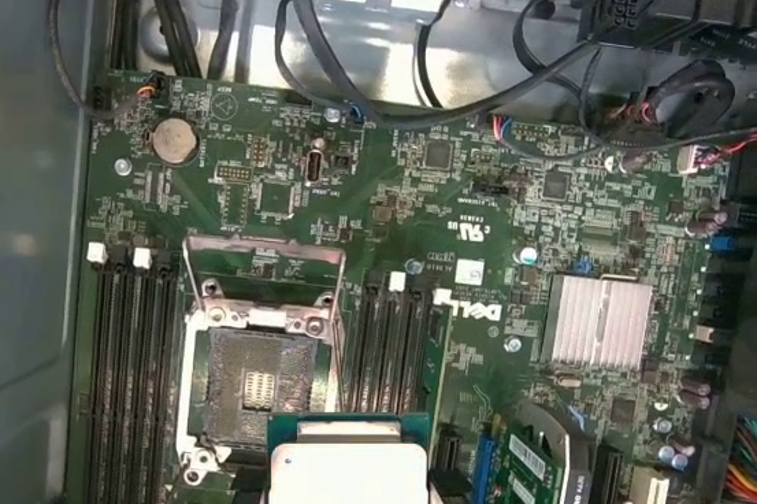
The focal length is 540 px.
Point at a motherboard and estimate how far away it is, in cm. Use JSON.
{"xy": [430, 219], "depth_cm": 26.1}
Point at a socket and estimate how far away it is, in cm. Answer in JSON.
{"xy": [249, 386], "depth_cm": 26.4}
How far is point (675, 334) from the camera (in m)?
0.269
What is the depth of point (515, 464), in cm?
23.5
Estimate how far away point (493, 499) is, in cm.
25.2
